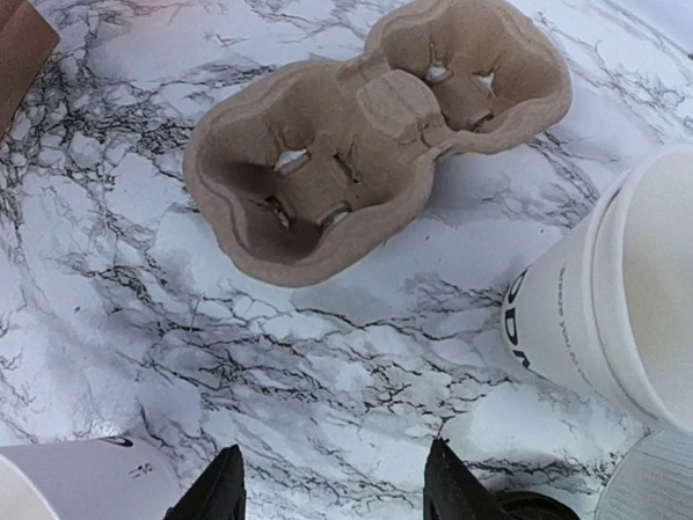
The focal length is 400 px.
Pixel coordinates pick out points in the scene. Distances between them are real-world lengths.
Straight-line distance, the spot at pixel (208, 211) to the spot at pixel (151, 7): 24.0 centimeters.
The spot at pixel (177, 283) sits 21.3 centimeters from the camera.
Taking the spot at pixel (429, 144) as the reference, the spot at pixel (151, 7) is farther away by 8.2 centimeters.
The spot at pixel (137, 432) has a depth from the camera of 19.5 centimeters.
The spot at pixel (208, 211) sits 17.1 centimeters from the camera.
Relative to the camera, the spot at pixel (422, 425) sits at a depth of 19.4 centimeters.
